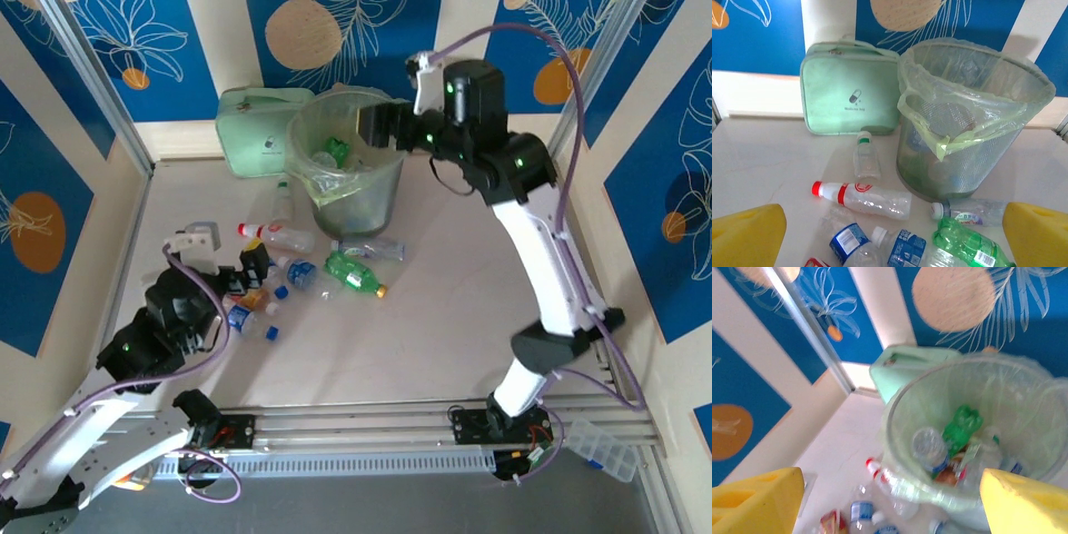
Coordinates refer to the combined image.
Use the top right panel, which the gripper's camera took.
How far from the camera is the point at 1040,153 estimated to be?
27.48 inches

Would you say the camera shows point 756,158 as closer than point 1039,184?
Yes

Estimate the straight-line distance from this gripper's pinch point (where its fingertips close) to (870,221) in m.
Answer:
0.37

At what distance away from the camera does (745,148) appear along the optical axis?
535 millimetres

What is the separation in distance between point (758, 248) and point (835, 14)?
21.50 inches

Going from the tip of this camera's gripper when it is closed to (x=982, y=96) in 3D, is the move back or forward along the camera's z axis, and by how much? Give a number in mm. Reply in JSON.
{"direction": "forward", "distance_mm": 196}

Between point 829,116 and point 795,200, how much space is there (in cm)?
22.4

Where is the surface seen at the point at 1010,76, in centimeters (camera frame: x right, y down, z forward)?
(25.6, -12.1, 46.2)

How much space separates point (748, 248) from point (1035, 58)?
2.622 ft

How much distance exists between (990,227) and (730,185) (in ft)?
1.82

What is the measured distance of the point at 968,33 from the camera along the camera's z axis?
0.58 meters

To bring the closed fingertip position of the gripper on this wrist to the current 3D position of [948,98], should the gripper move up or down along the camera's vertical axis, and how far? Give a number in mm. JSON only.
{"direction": "up", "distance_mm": 83}

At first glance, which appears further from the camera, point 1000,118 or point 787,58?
point 787,58

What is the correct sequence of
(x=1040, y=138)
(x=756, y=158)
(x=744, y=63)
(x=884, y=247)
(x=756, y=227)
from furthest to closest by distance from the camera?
(x=1040, y=138), (x=744, y=63), (x=756, y=158), (x=884, y=247), (x=756, y=227)

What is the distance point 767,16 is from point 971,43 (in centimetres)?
46.9

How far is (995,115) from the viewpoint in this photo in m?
0.30

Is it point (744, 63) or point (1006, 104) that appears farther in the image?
point (744, 63)

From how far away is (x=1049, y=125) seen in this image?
843 millimetres

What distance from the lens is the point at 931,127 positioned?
356mm

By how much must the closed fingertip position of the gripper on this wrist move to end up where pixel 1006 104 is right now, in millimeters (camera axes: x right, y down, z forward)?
(153, -73, 195)

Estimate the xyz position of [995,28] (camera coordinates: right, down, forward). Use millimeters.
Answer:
(282, -280, 578)

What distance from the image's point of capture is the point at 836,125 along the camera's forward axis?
59.2 cm

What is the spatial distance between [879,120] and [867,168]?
17.8 centimetres

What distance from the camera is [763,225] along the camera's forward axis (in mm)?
80

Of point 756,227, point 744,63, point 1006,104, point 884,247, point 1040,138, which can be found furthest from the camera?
point 1040,138

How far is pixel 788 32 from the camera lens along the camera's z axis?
0.52m

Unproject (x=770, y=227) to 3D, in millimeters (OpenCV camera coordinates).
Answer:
(-47, 37, 84)
